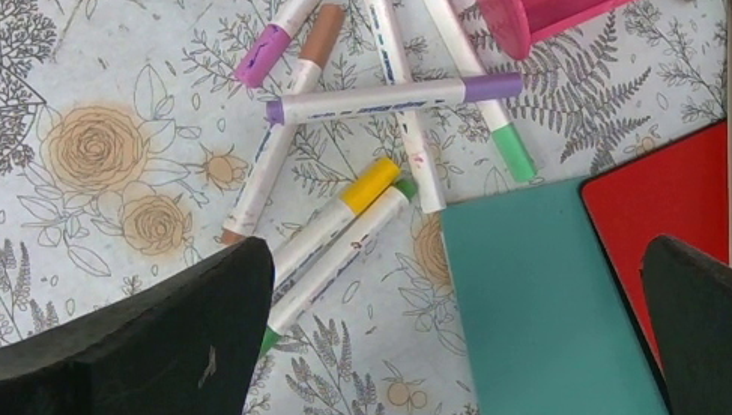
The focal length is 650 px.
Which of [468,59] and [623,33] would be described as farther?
[623,33]

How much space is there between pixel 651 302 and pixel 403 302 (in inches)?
7.62

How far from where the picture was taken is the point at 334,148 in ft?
1.052

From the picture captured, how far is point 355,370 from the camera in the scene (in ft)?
1.055

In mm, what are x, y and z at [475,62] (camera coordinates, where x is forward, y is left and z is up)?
(321, -56, 73)

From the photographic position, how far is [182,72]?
0.311m

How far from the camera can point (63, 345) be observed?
3.64 inches

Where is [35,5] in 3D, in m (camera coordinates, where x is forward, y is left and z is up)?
(0.303, 0.144, 0.090)

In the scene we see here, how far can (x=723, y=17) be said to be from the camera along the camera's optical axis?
0.353 meters

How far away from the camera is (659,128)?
0.346 meters

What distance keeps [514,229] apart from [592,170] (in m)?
0.057

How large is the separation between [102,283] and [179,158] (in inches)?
2.50

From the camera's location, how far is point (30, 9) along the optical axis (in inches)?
11.93

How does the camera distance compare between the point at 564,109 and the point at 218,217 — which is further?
the point at 564,109

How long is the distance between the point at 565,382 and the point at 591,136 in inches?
5.16

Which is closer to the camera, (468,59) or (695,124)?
(468,59)

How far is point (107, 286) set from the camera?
12.07 inches
